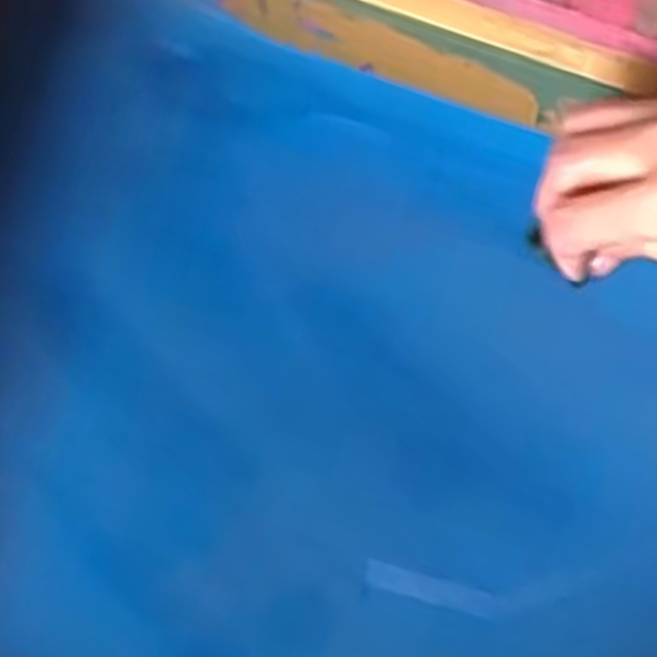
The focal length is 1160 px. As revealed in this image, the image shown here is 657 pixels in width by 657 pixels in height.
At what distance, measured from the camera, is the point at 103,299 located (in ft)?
1.22

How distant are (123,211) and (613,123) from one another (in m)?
0.16

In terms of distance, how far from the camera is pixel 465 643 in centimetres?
35.9

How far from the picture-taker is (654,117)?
0.35 meters

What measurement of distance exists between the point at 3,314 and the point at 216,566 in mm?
98

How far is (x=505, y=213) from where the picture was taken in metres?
0.40

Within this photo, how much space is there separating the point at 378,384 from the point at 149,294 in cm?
7.7

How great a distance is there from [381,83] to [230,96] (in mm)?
51

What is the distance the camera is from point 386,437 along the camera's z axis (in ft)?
1.24

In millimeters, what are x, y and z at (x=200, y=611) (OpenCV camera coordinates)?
(-37, 84, 353)

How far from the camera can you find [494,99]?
1.335 feet

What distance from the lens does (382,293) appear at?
38.9 centimetres

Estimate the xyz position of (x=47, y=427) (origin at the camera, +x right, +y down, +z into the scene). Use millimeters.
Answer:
(-82, 29, 359)

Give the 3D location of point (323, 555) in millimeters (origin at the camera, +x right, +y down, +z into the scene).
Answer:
(-1, 71, 364)

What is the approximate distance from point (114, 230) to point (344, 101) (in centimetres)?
8.8

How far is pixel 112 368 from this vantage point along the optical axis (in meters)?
0.37

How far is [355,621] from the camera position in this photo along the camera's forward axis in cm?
35.8
